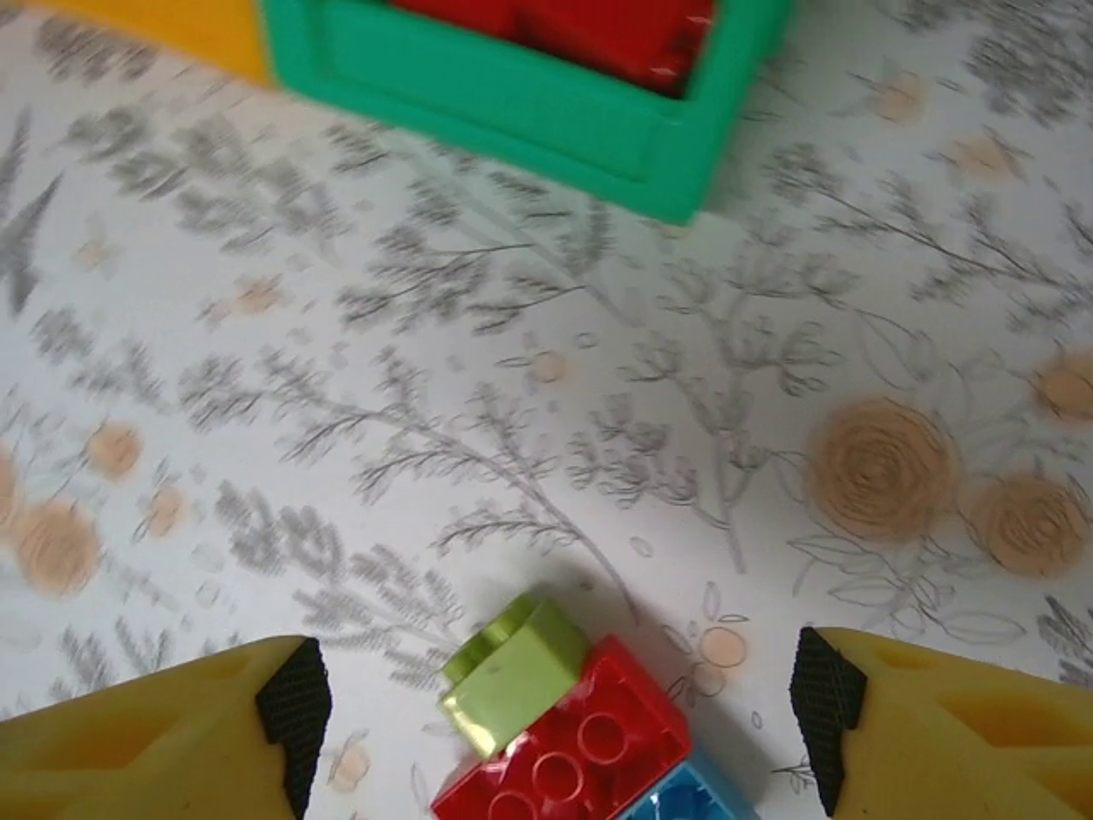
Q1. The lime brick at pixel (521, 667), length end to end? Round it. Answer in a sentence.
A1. The longest side of the lime brick at pixel (521, 667) is approximately 4 cm.

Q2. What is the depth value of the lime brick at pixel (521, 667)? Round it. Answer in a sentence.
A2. The z-distance from the camera to the lime brick at pixel (521, 667) is 16 cm.

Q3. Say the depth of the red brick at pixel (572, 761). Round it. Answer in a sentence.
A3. The red brick at pixel (572, 761) has a depth from the camera of 17 cm.

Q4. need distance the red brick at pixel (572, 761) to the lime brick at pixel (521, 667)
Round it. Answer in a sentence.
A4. Taking depth into account, the red brick at pixel (572, 761) and the lime brick at pixel (521, 667) are 3 cm apart.

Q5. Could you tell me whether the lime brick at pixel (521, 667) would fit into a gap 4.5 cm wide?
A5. yes

